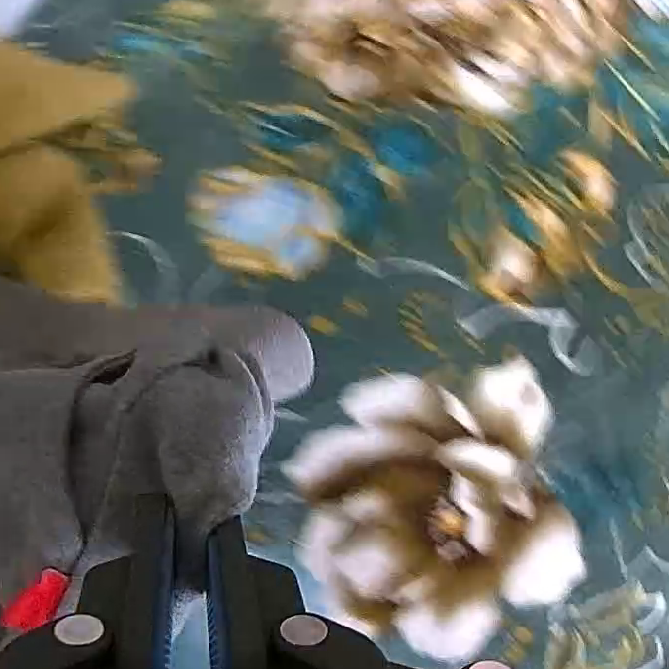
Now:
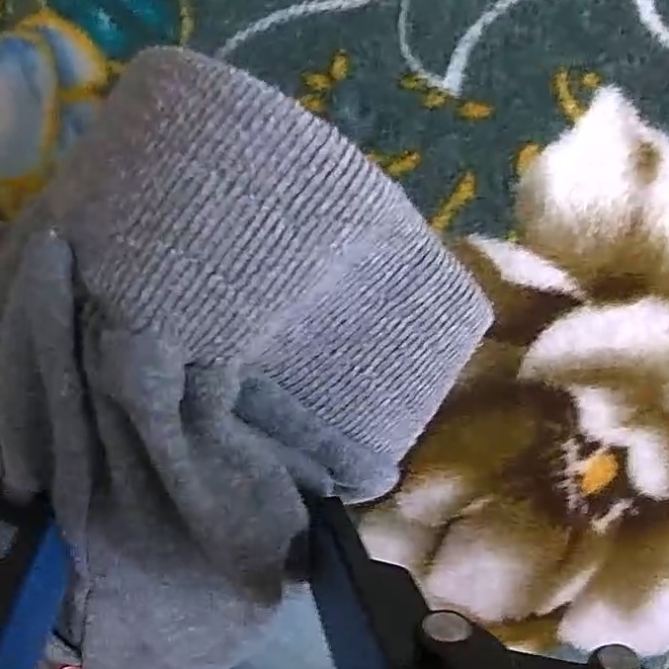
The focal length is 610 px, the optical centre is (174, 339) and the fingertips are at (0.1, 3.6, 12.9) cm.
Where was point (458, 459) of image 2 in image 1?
[386, 487]
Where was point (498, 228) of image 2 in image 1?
[452, 388]
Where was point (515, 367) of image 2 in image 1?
[431, 450]
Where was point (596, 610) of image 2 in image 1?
[421, 611]
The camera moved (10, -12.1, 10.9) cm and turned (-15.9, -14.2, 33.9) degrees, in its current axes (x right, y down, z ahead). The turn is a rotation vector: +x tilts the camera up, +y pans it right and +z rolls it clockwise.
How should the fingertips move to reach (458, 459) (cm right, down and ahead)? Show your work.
Match in image 1: (386, 487)
Lens distortion: large, but it mostly cancels out here
Corrected for the turn = (386, 487) rotated by (15.9, 14.2, -33.9) degrees = (572, 122)
Shift in y = 122 - 459 = -337 px
Pixels from centre = 122 - 339 = -217 px
Depth = (focal length * move down - pixels from centre * move ahead) / shift = (610 * (-12.1) - (-217) * 10.9) / (-337) = (-7381 - (-2365.3)) / (-337) = -5015.7 / (-337) = 14.9 cm
Right of the camera ≈ 7.6 cm
Down from the camera ≈ 3.2 cm
From the fingertips = (right, down, depth) - fingertips = (7.6, 3.2, 14.9) - (0.1, 3.6, 12.9) = (7.5, -0.4, 2.0) cm
Between the fingers? no
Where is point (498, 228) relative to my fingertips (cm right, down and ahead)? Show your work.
Match in image 1: (452, 388)
Lens distortion: large, but it mostly cancels out here
Corrected for the turn = (452, 388) rotated by (15.9, 14.2, -33.9) degrees = (598, -35)
Shift in y = -35 - 228 = -263 px
Pixels from centre = -35 - 339 = -374 px
Depth = (focal length * move down - pixels from centre * move ahead) / shift = (610 * (-12.1) - (-374) * 10.9) / (-263) = (-7381 - (-4076.6)) / (-263) = -3304.4 / (-263) = 12.6 cm
Right of the camera ≈ 7.6 cm
Down from the camera ≈ -2.6 cm
From the fingertips = (right, down, depth) - fingertips = (7.6, -2.6, 12.6) - (0.1, 3.6, 12.9) = (7.5, -6.2, -0.3) cm
Between the fingers? no
